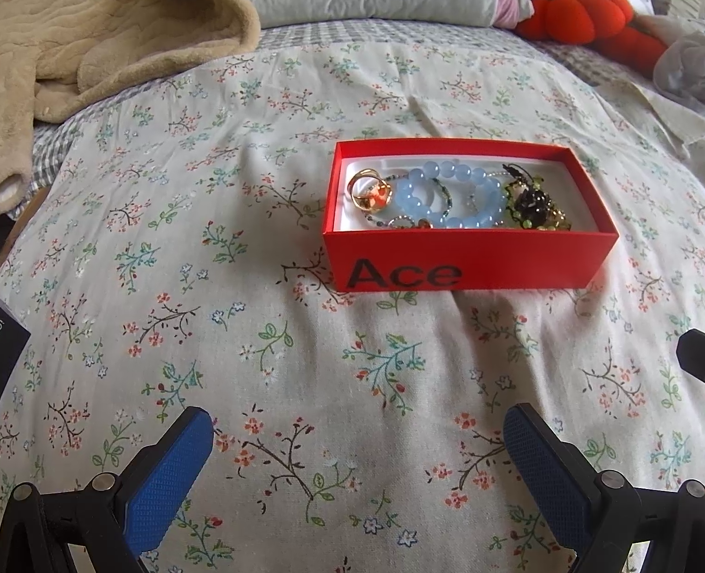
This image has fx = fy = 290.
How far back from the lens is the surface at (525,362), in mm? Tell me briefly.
Seen from the camera, the surface at (525,362) lies at a depth of 176 mm.
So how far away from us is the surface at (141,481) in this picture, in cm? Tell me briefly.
The range from the camera to the surface at (141,481) is 6.1 cm.
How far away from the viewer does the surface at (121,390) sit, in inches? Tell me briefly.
Relative to the camera, the surface at (121,390) sits at a depth of 7.2 in.
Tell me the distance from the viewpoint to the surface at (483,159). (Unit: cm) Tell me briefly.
The surface at (483,159) appears at a camera distance of 22.4 cm.
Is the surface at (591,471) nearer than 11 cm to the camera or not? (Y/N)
Y
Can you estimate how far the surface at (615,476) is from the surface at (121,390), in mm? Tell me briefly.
The distance of the surface at (121,390) from the surface at (615,476) is about 257 mm.
